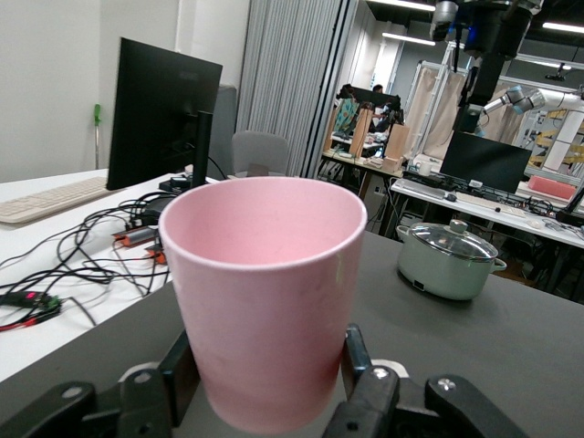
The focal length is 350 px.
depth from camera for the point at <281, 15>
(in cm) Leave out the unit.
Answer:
232.0
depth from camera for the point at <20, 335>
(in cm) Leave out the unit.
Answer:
54.7
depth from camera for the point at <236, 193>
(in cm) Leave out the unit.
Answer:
14.8
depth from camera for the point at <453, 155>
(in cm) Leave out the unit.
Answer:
249.6
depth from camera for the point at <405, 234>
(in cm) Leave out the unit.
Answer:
101.1
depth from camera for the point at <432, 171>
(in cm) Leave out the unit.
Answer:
266.2
